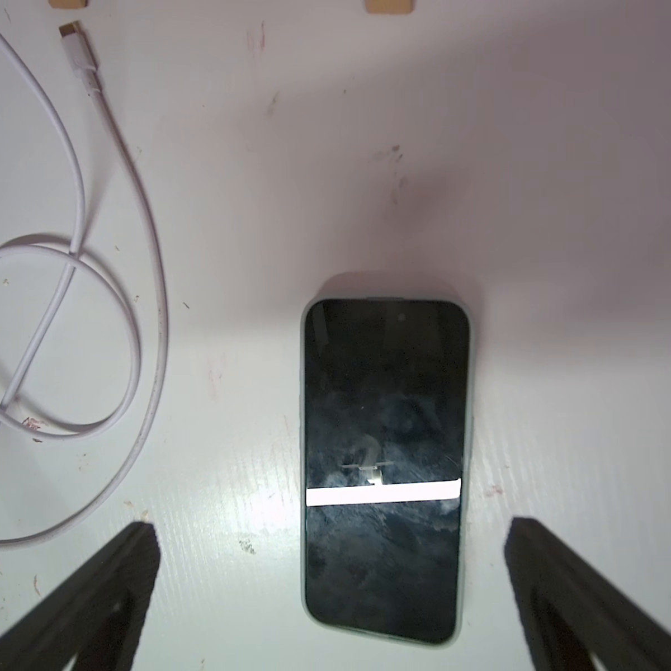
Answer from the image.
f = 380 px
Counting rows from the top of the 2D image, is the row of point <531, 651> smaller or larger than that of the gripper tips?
Larger.
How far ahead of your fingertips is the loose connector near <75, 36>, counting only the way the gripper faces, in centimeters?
About 16.2 centimeters.
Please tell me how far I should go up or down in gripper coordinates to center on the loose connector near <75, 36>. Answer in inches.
5.0 inches up.
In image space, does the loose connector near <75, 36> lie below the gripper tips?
No.
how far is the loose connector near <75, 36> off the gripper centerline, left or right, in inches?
5.0 inches to the left.
